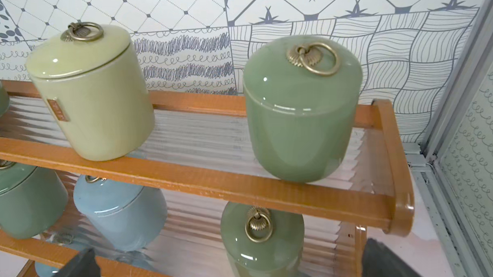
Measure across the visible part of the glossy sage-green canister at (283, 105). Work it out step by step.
True size ≈ 6.7 cm
Edges: (245, 98), (354, 118)
Size in pixels = √((354 − 245)² + (118 − 98)²) = 111 px
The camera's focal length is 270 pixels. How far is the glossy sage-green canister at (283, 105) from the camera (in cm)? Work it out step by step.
Distance from the camera = focal length × true size / size in pixels = 270 × 6.7 / 111 = 16.3 cm
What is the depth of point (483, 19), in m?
0.397
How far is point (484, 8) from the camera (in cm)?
39.4
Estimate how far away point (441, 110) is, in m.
0.512
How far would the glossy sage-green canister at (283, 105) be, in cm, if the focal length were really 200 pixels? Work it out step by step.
Distance from the camera = focal length × true size / size in pixels = 200 × 6.7 / 111 = 12.1 cm
